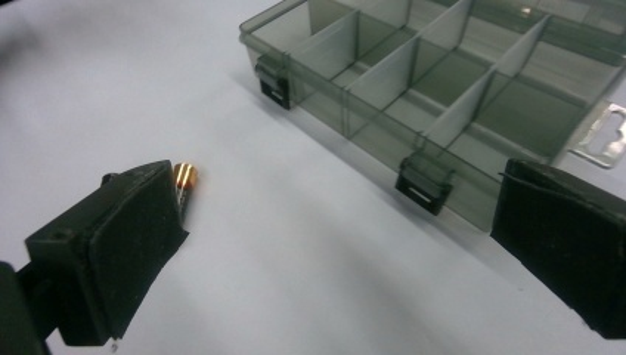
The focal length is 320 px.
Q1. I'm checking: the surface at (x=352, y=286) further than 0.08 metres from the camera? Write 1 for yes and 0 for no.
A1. 1

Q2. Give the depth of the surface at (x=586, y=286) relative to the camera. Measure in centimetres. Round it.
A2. 7 centimetres.

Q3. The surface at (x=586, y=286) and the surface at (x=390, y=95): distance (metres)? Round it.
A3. 0.16 metres.

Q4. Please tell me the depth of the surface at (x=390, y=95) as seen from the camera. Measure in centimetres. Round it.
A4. 21 centimetres.

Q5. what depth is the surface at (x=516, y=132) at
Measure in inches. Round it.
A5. 7 inches.

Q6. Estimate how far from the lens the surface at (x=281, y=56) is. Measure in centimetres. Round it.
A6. 19 centimetres.

